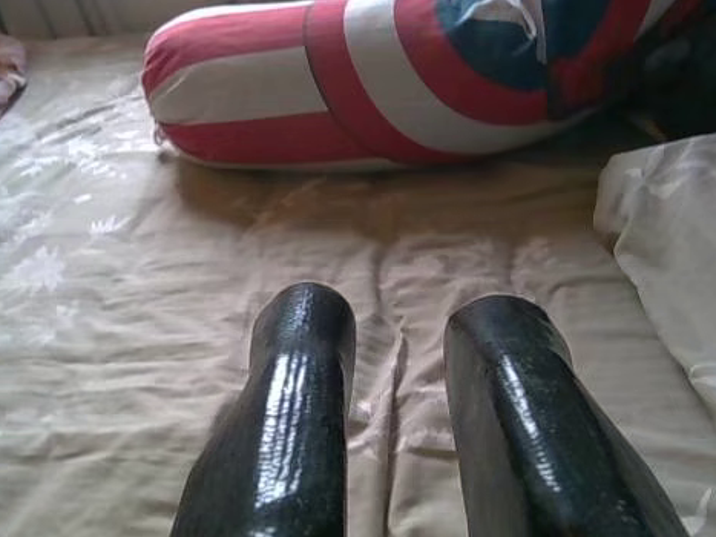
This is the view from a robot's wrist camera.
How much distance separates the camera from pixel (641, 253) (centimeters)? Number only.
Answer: 55.5
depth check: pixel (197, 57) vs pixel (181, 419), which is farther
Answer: pixel (197, 57)
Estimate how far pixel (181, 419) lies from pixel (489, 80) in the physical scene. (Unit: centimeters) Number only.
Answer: 48.0
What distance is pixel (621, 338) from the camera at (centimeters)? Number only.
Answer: 52.9
